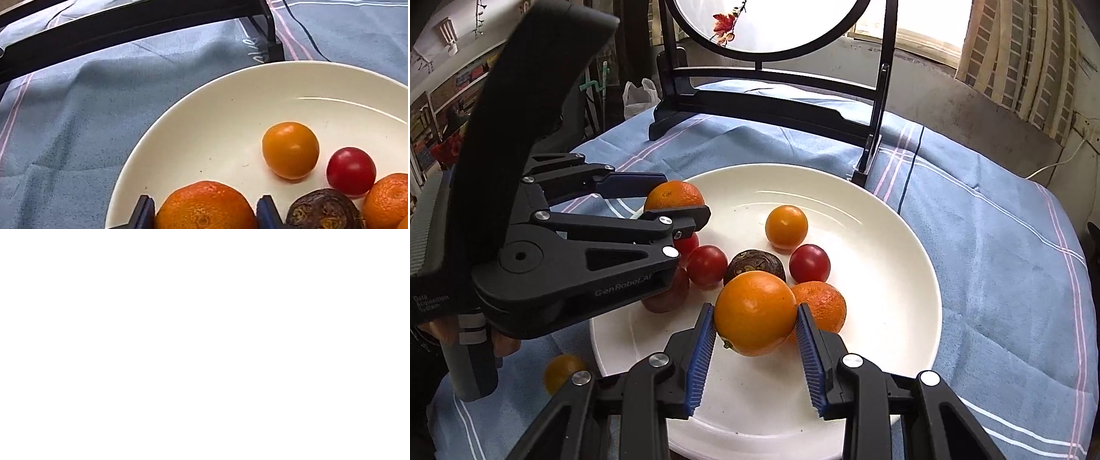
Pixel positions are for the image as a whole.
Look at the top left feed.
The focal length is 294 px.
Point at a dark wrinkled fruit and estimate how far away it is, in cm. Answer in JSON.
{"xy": [326, 221], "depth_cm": 14.1}
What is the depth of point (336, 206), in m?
0.145
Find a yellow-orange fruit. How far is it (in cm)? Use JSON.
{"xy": [289, 150], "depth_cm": 17.1}
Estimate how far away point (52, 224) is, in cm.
19.1
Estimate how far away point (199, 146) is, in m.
0.206
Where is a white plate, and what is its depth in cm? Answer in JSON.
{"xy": [304, 94], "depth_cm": 22.3}
